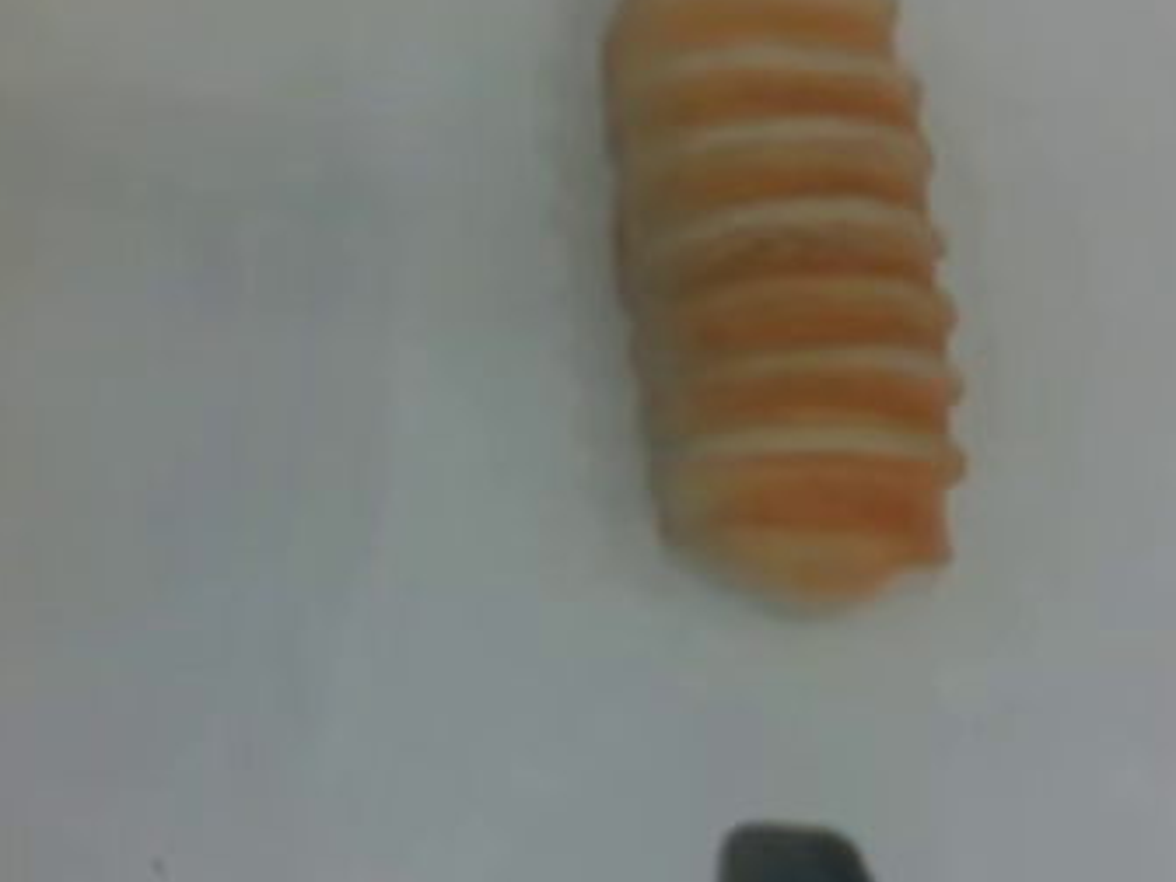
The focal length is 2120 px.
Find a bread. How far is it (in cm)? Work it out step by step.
Location: (785, 243)
Endpoints: (621, 283), (939, 235)
Span in pixels = √((939 - 621)² + (283 - 235)²) = 322 px
Actual span ≈ 6.3 cm
Depth = focal length × actual span / span in pixels = 2120 × 6.3 / 322 = 41.5 cm
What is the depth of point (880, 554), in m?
0.396
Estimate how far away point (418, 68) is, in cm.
46.5
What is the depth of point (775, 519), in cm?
39.5
